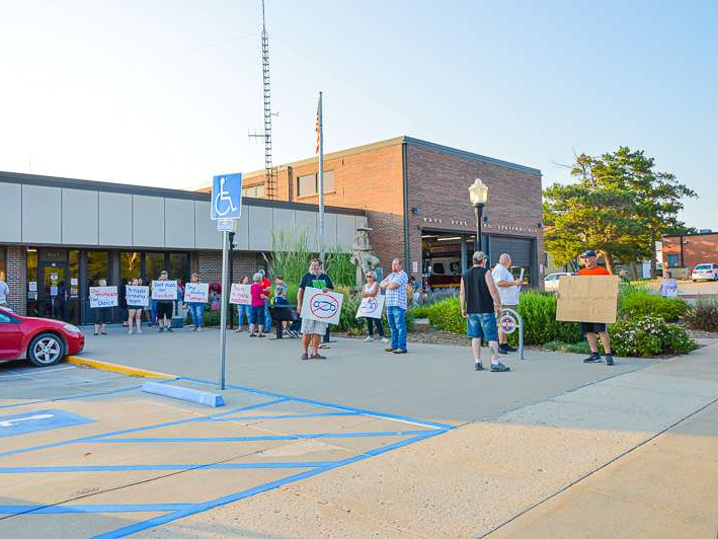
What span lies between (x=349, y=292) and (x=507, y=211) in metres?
20.5

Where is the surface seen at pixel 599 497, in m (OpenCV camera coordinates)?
(1.68, 1.60, 4.32)

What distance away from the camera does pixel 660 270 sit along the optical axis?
66247mm

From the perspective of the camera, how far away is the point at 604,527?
151 inches

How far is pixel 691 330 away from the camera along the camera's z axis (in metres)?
15.9

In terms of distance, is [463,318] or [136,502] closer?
[136,502]

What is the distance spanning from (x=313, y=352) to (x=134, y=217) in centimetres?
1290

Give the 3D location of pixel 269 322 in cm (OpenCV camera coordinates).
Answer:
(-248, 148, 1693)

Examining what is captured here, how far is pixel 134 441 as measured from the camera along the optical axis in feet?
19.4

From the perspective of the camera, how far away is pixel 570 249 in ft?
158

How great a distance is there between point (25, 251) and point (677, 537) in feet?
70.0

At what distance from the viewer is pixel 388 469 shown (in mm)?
4925

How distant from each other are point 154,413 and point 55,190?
1521cm

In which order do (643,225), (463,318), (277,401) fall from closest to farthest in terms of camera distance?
(277,401), (463,318), (643,225)

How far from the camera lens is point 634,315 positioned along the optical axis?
1500 centimetres

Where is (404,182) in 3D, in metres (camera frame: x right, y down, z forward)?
(2.19, -4.17, 29.45)

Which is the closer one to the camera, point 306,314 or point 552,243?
point 306,314

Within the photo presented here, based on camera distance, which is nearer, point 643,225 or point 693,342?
point 693,342

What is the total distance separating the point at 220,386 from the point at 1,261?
15.0 meters

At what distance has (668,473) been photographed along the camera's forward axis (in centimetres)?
479

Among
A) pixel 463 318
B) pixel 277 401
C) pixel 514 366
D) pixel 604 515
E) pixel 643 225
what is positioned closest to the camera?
pixel 604 515

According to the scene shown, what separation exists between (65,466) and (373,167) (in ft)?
87.7

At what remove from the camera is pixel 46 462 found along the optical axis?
5.21m
